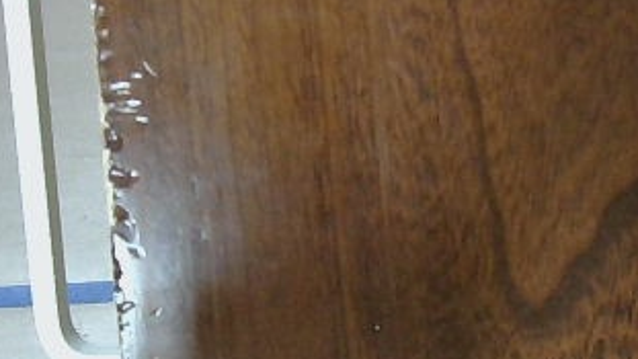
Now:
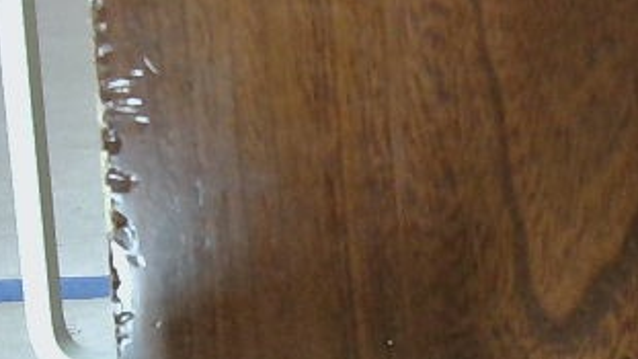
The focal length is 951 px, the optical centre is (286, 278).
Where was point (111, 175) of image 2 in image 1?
[113, 172]
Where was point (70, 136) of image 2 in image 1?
[76, 146]
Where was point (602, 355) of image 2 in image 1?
[578, 339]
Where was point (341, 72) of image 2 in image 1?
[328, 73]
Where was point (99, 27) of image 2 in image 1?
[101, 34]
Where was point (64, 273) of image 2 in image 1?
[71, 278]
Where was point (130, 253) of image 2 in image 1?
[131, 245]
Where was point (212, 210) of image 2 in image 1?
[208, 203]
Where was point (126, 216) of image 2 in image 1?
[127, 210]
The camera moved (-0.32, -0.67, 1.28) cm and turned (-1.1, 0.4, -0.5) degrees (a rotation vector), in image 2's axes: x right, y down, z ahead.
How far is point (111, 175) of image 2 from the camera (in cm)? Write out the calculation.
Match in image 1: (113, 172)
Lens distortion: small
Without the rotation = (113, 172) rotated by (1.1, -0.4, 0.5) degrees = (107, 152)
Shift in y = 152 − 175 = -23 px
Pixels from centre = 152 − 278 = -126 px
Depth = (focal length × move down − pixels from centre × move ahead) ÷ shift = (951 × (-0.67) − (-126) × 1.28) ÷ (-23) = (-637.17 − (-161.28)) ÷ (-23) = -475.89 ÷ (-23) = 20.7 cm
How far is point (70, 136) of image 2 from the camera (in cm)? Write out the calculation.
Match in image 1: (76, 146)
Lens distortion: small
Without the rotation = (76, 146) rotated by (1.1, -0.4, 0.5) degrees = (70, 125)
Shift in y = 125 − 136 = -11 px
Pixels from centre = 125 − 278 = -153 px
Depth = (focal length × move down − pixels from centre × move ahead) ÷ shift = (951 × (-0.67) − (-153) × 1.28) ÷ (-11) = (-637.17 − (-195.84)) ÷ (-11) = -441.33 ÷ (-11) = 40.1 cm
